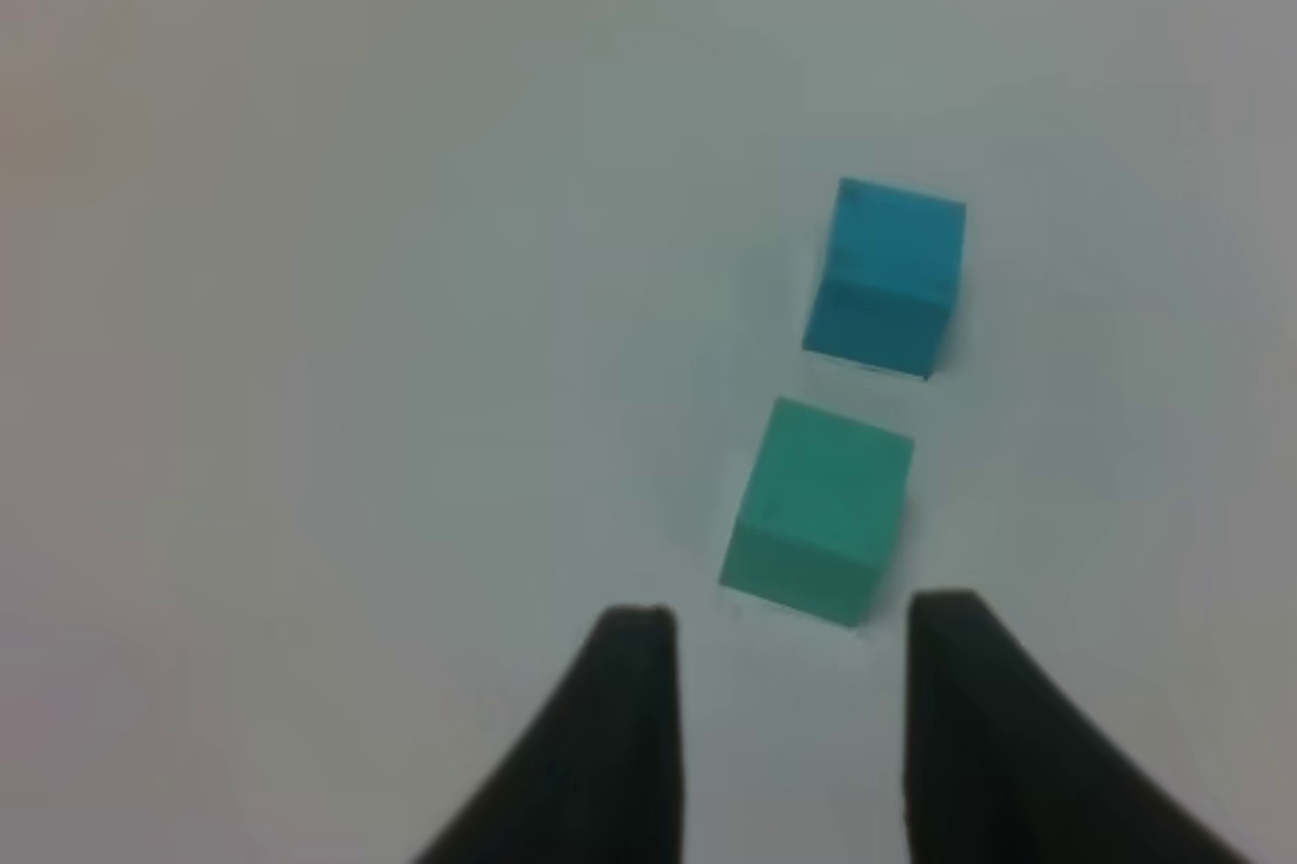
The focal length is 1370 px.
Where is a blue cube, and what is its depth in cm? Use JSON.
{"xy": [894, 261], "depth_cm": 40.9}
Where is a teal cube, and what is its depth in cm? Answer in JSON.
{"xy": [812, 543], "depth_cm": 35.3}
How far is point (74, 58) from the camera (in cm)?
46.9
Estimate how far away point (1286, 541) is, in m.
0.411
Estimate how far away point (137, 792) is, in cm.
32.6
